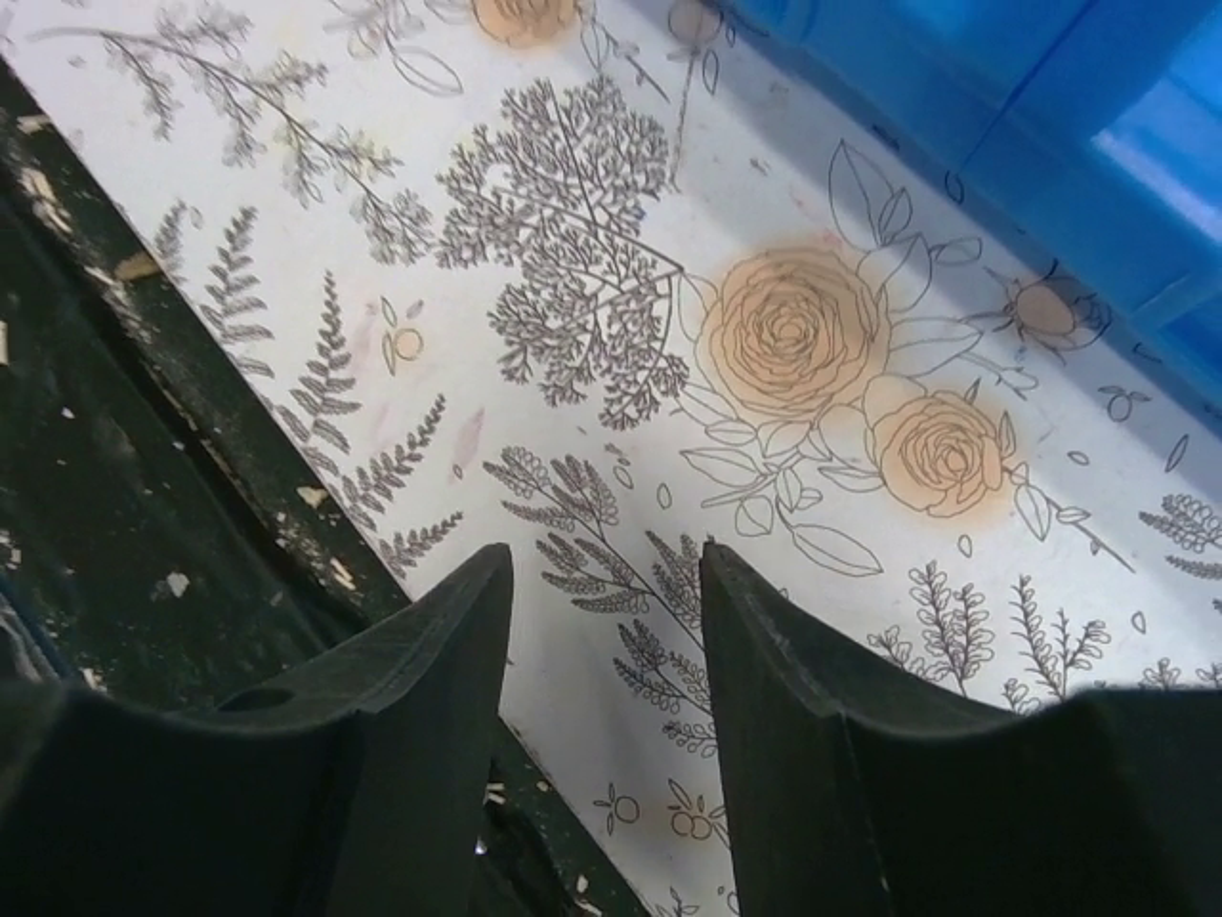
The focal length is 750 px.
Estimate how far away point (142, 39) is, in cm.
19.6
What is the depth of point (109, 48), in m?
0.197
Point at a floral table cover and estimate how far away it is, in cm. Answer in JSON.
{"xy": [569, 285], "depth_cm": 17.6}
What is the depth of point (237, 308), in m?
0.188
